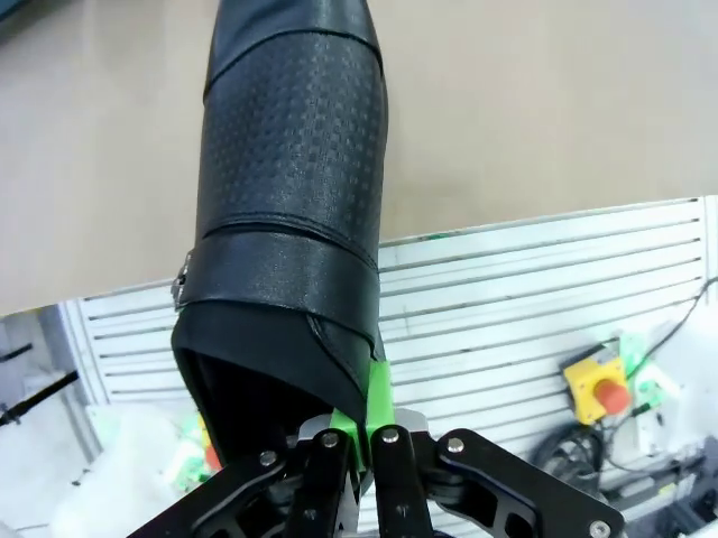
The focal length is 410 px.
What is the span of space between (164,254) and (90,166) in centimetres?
12.9

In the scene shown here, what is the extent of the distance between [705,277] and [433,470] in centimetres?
64.3

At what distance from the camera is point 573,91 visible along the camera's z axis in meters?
0.31

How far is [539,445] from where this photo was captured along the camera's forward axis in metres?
0.54

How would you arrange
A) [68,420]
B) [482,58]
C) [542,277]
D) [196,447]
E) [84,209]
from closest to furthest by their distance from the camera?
[482,58], [84,209], [542,277], [196,447], [68,420]

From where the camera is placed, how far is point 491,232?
48.0 centimetres

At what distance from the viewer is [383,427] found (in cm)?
10.9

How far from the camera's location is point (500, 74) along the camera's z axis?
0.31 m

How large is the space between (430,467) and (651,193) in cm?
38.0

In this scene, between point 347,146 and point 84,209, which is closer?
point 347,146

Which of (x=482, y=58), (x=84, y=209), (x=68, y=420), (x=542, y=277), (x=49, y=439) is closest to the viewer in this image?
(x=482, y=58)

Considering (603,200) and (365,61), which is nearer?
(365,61)

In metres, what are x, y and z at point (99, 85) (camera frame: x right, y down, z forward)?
(-0.268, -0.195, 0.320)

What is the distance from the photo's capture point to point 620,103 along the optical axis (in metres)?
0.31

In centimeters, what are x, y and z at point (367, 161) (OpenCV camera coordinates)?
(0.1, -3.7, 12.8)

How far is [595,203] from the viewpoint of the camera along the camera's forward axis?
0.33 m

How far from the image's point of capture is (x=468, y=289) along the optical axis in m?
0.49

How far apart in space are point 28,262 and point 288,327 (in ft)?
1.48

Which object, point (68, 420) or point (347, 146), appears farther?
point (68, 420)

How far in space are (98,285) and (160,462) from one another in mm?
258

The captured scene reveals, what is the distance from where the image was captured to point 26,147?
33.3 centimetres

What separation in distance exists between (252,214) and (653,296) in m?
0.59

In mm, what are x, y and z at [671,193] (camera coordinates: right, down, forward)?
(318, -86, 327)
